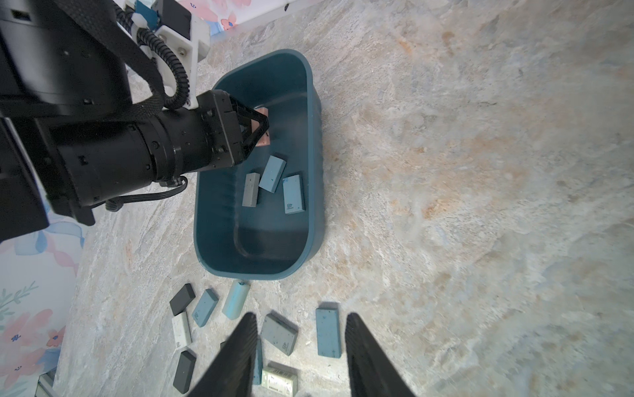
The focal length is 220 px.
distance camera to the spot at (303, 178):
11.5 inches
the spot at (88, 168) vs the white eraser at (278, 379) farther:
the white eraser at (278, 379)
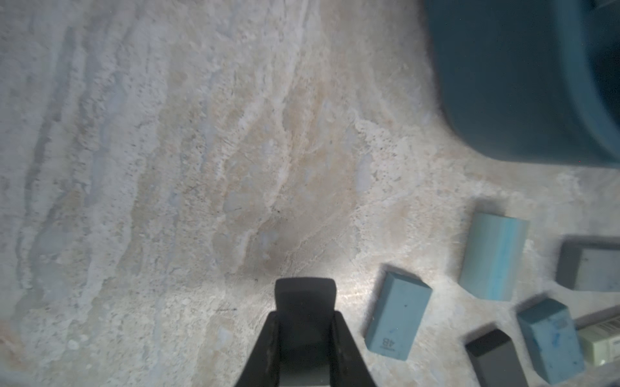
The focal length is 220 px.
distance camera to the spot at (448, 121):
4.7 inches
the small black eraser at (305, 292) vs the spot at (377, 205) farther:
the spot at (377, 205)
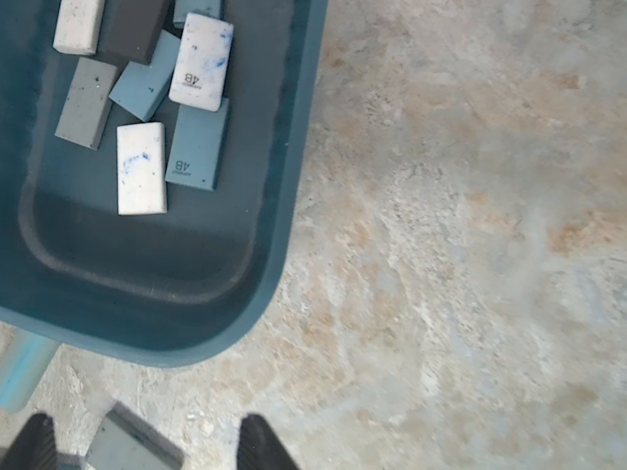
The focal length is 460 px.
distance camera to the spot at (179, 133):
8.8 inches
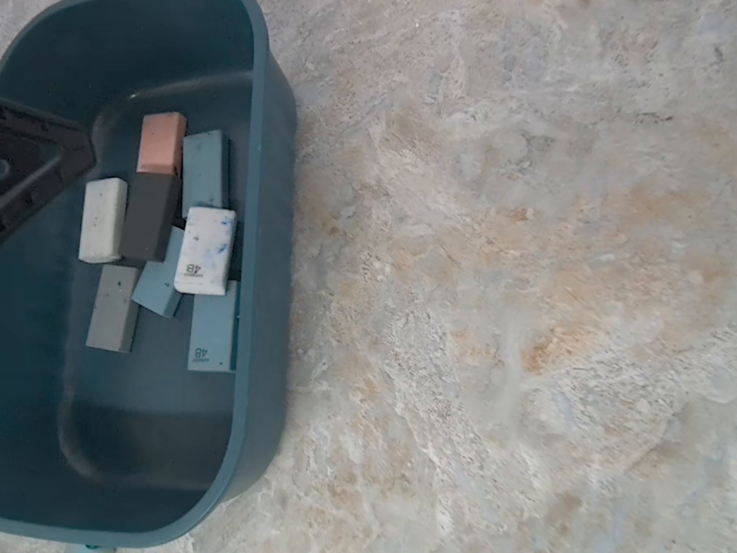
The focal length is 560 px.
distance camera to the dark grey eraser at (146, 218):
11.8 inches
